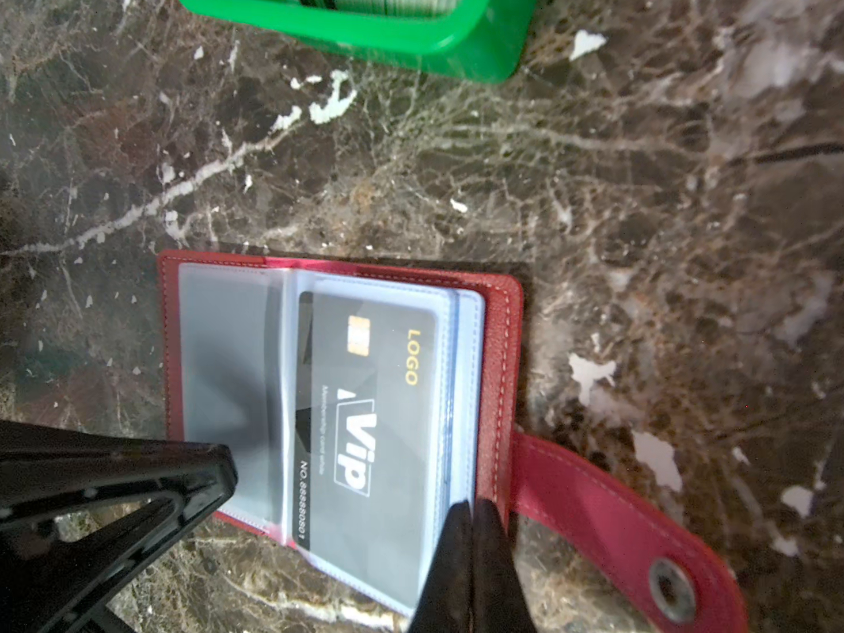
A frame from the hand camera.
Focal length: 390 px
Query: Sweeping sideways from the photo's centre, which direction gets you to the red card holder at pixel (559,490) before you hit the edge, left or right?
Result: Right.
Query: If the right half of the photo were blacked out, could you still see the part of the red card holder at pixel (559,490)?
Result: No.
